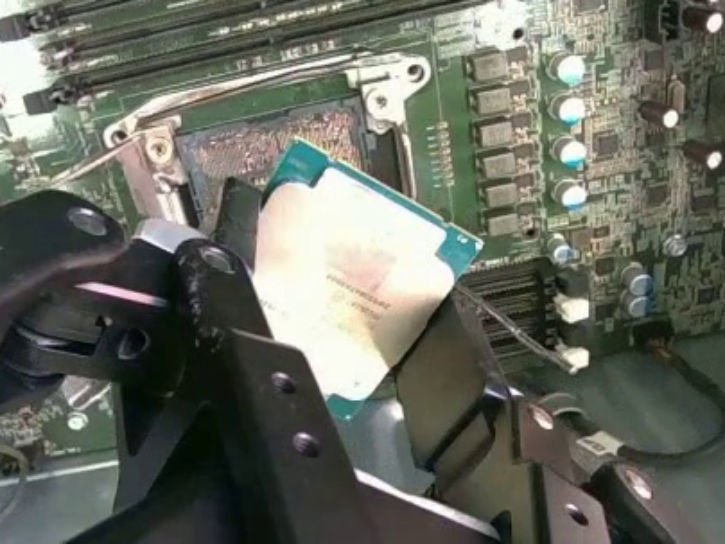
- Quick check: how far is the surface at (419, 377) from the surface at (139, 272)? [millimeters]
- Looks like 64 mm.
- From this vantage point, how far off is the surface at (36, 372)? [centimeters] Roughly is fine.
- I'd estimate 9 cm.
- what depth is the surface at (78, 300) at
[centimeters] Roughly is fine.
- I'd estimate 10 cm.
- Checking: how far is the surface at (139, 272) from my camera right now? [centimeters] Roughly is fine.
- About 11 cm.
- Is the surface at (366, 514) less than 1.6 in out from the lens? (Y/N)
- N
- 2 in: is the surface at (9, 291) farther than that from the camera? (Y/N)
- Y
